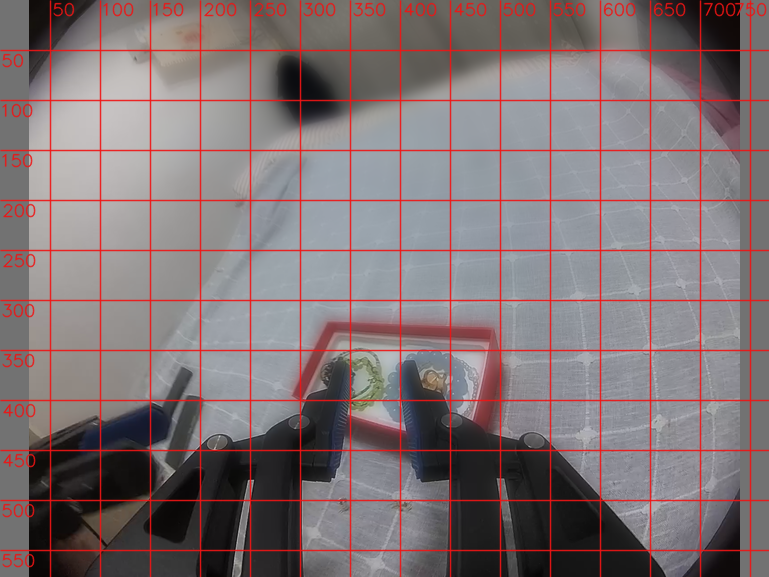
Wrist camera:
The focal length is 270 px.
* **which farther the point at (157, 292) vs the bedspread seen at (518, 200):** The point at (157, 292)
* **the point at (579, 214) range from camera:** 29.5 cm
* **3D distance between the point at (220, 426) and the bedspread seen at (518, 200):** 61.2 cm
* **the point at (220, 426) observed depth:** 36.3 cm
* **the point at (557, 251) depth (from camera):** 28.2 cm
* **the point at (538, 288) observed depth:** 26.8 cm
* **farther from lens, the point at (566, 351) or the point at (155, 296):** The point at (155, 296)
